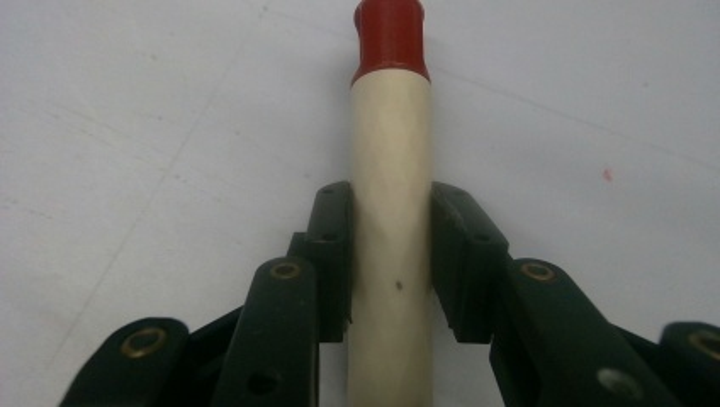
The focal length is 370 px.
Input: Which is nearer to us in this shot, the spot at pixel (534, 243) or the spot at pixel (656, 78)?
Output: Comparing the spot at pixel (534, 243) and the spot at pixel (656, 78), the smaller distance from the camera belongs to the spot at pixel (534, 243).
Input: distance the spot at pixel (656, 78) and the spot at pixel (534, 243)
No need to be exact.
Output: The spot at pixel (534, 243) lies at a distance from the spot at pixel (656, 78) of about 9 cm.
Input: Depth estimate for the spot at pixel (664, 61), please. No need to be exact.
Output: From the lens, the spot at pixel (664, 61) is about 14 cm away.
